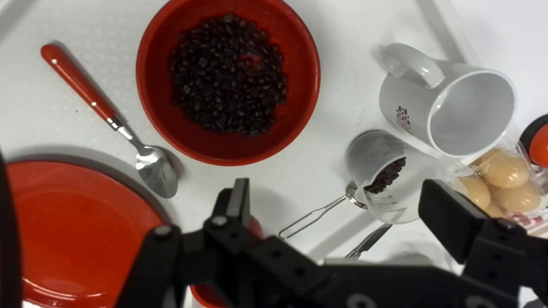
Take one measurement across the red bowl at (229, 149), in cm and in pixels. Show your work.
Real span ≈ 16.4 cm
Edge pixels: (137, 82), (319, 82)
Span in the image = 319 - 137 = 182 px
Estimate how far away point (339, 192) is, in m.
0.412
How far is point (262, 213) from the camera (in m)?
0.407
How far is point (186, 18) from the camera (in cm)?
29.0
